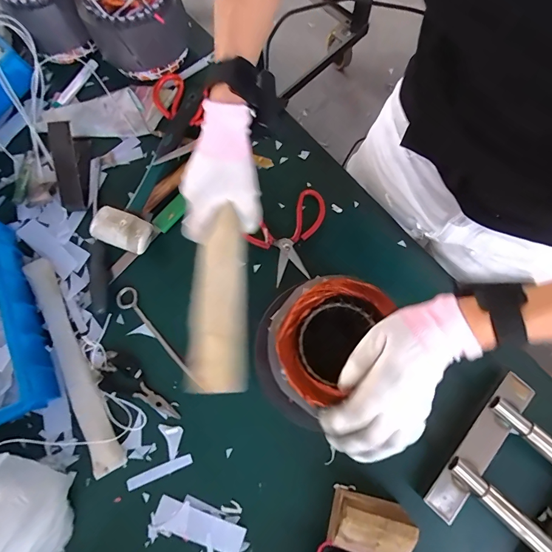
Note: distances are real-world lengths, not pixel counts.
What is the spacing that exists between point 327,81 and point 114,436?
145.9 centimetres

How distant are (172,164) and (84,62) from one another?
0.865 feet

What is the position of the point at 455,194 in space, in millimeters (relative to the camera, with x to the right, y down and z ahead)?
(200, -92, 373)

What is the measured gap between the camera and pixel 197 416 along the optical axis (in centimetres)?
47.5

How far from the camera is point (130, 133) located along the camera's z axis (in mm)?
584

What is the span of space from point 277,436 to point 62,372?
29.0 cm

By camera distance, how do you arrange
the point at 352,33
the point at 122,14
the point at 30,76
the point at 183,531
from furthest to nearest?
the point at 352,33 → the point at 30,76 → the point at 122,14 → the point at 183,531

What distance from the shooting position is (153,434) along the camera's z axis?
18.62 inches

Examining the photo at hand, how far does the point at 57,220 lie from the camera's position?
21.39 inches

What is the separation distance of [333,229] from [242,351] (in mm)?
270

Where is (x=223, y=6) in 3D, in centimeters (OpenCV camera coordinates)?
(-5.1, -26.2, 33.2)

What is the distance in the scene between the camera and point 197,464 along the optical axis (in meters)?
0.464

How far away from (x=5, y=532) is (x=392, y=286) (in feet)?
1.593

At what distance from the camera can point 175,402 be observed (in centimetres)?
48.1

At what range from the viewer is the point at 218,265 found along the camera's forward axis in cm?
35.3

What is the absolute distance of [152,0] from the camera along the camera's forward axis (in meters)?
0.500

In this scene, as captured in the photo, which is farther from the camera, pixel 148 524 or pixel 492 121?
pixel 148 524

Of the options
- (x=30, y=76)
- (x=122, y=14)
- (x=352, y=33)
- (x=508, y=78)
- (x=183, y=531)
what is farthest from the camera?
(x=352, y=33)

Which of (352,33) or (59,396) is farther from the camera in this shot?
(352,33)

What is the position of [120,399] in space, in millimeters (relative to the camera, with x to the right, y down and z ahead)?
(-200, 159, 483)

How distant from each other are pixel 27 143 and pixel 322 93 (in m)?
1.177

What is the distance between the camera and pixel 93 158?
1.857 feet

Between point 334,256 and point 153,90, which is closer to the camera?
point 334,256
